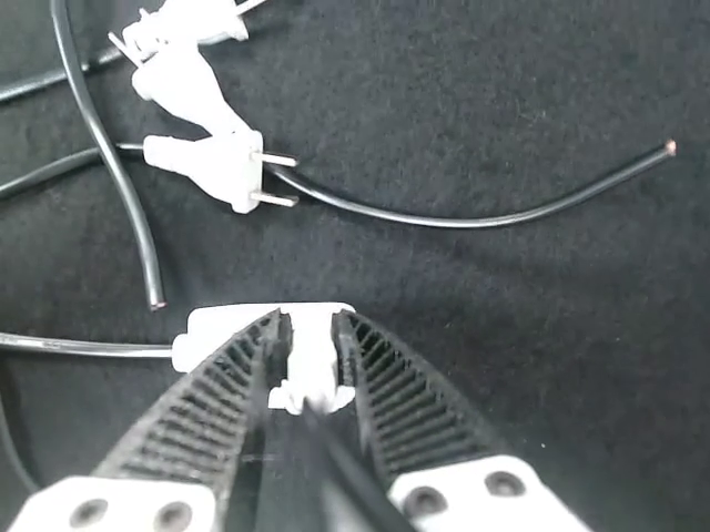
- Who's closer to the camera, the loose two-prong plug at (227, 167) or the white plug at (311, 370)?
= white plug
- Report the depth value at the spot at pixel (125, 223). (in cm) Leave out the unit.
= 16.8
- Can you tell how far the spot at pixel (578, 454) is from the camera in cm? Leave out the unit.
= 15.3
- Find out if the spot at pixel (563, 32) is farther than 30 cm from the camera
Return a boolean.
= False
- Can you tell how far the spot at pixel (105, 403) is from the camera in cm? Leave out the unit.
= 16.5
